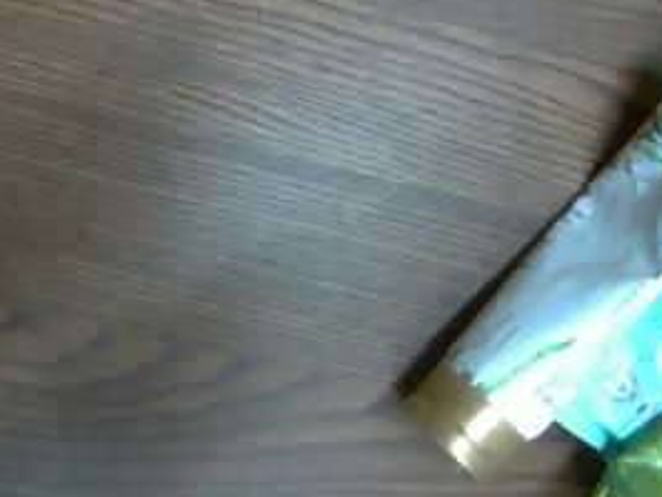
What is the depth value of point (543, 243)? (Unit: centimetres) around 36.7 cm
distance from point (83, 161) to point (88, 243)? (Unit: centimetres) around 3.6 cm
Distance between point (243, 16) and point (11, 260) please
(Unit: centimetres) around 14.6 cm
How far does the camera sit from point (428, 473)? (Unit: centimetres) around 37.6 cm
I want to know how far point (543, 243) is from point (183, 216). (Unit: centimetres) around 15.9 cm
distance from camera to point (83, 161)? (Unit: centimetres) around 34.1 cm
